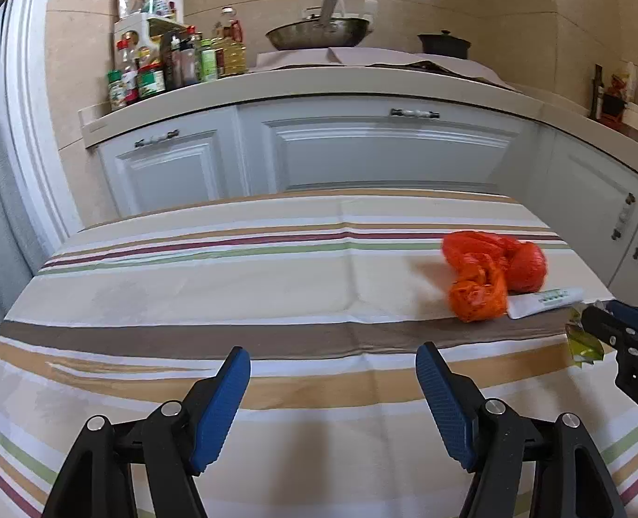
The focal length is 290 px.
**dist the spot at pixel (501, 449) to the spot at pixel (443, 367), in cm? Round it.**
4 centimeters

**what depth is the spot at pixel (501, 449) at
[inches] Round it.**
2 inches

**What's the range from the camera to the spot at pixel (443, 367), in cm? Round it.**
9 centimeters

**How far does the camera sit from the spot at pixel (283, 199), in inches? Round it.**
15 inches

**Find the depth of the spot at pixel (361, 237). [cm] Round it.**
29 centimeters

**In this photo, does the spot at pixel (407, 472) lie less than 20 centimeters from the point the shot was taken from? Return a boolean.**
true

